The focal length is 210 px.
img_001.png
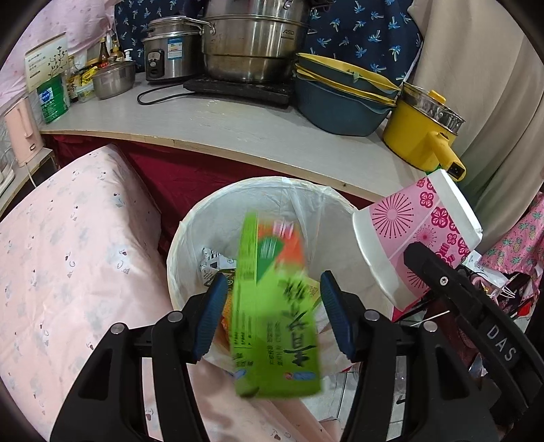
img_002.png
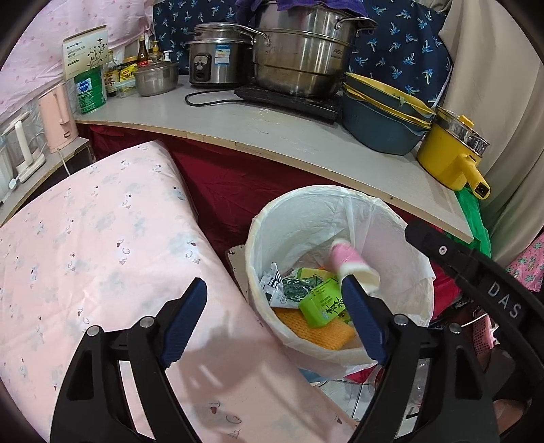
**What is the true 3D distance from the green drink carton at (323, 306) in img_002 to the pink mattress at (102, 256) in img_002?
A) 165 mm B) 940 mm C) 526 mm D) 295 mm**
D

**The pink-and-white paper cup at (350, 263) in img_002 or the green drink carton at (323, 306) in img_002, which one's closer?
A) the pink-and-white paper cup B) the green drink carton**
B

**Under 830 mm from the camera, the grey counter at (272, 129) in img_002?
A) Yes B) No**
A

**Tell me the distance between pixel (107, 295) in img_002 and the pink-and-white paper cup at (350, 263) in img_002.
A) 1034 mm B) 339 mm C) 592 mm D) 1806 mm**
B

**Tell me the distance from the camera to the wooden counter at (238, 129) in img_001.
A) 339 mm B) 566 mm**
A

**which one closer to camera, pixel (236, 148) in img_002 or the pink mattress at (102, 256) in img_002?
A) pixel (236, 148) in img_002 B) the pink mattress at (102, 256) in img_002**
B

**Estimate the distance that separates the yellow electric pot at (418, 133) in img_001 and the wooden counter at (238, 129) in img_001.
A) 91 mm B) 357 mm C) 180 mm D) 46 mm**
B

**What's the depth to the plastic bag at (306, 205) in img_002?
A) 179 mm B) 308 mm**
B

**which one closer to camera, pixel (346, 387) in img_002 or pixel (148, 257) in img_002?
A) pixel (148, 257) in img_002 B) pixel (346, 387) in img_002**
A

